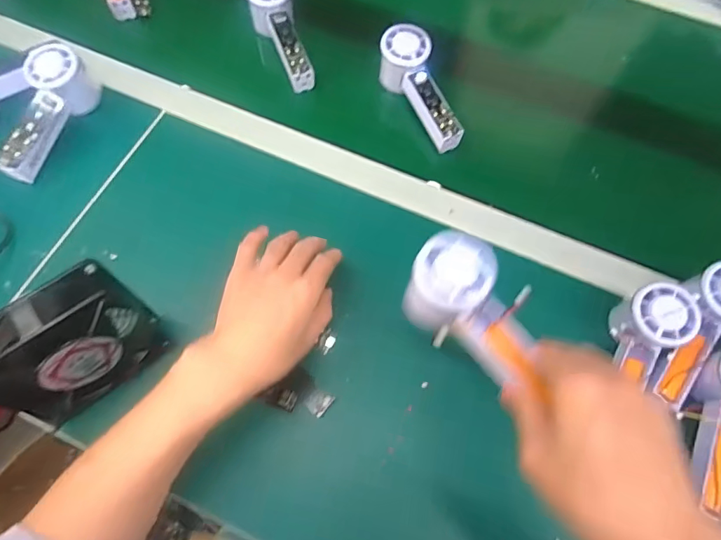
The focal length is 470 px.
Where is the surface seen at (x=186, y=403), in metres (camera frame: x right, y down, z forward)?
(-0.124, 0.095, 0.333)

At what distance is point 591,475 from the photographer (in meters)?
0.242

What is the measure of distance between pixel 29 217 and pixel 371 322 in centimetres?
41.6

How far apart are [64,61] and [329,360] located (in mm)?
448

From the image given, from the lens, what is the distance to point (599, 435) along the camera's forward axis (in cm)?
24.6

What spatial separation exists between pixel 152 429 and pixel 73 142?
15.89 inches

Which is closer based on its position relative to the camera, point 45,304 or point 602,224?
point 45,304

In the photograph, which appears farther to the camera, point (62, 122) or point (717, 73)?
point (717, 73)

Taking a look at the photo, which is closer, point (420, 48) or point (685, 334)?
point (685, 334)

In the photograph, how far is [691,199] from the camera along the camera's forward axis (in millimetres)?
1083

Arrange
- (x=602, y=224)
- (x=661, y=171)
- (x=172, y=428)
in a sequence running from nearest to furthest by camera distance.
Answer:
(x=172, y=428) → (x=661, y=171) → (x=602, y=224)

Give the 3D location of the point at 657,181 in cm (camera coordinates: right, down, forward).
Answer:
(72.8, -21.8, 114.3)

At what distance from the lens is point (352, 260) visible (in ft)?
1.832

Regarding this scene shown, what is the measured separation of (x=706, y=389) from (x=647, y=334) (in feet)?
0.259

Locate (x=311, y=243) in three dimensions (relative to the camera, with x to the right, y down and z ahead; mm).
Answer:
(-45, -25, 427)

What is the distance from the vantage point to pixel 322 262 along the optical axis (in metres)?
0.413

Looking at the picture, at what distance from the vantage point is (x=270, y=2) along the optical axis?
56.8 cm

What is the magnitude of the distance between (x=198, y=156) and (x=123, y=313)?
0.204 metres

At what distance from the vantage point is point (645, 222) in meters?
1.216

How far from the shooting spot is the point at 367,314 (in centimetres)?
56.1

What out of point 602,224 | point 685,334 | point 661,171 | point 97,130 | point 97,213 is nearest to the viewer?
point 685,334

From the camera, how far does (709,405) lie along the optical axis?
0.418 m

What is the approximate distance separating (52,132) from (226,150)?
0.190m
